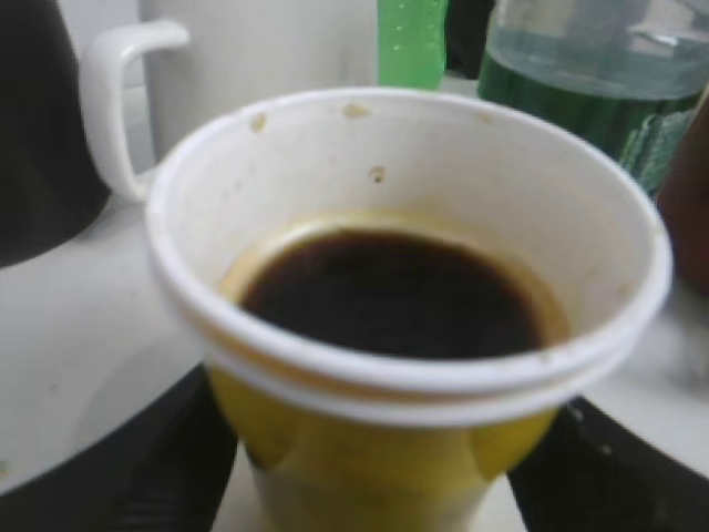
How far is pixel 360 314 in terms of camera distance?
0.099 meters

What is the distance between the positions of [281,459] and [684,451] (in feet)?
0.395

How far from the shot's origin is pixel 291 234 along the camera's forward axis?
0.106 m

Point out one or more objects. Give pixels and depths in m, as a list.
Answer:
- coffee [388,295]: 0.102 m
- cup [377,444]: 0.064 m

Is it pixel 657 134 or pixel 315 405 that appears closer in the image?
pixel 315 405

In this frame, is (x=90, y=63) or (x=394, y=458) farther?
(x=90, y=63)

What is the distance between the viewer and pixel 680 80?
0.132 metres

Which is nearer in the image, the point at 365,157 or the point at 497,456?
the point at 497,456

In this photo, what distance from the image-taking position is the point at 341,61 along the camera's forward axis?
7.11 inches

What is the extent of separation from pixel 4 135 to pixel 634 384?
201mm

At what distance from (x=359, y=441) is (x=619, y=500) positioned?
0.035 metres

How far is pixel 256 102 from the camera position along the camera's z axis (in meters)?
0.174

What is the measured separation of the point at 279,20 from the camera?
0.534 feet

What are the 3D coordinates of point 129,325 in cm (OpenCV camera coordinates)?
(-6.8, 2.4, 16.6)

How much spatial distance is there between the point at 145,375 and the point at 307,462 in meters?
0.096

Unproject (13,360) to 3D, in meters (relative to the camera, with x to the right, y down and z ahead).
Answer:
(-0.095, 0.032, 0.154)

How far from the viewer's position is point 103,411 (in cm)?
14.2

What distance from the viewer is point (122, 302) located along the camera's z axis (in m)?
0.174
